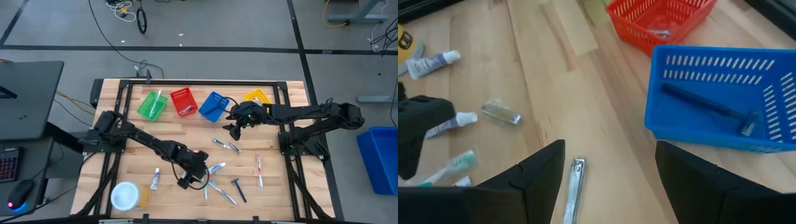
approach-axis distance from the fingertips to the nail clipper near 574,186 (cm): 9.5
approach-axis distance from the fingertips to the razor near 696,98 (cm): 15.2
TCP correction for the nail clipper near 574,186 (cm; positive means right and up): (-3.5, -10.9)
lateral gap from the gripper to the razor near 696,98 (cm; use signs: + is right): 11.9
